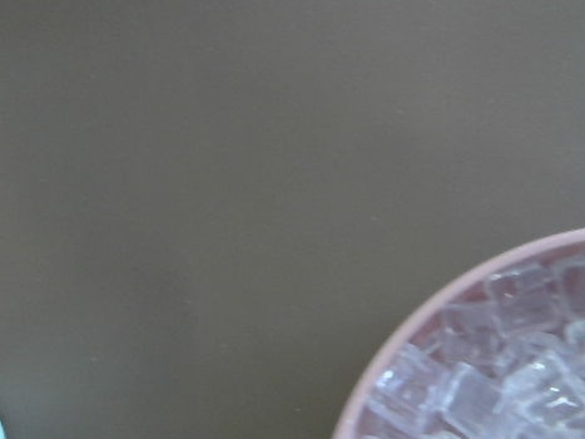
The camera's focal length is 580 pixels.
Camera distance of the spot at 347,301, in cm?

about 28 cm

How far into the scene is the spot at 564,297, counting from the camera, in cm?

about 21 cm

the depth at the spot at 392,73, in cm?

about 28 cm

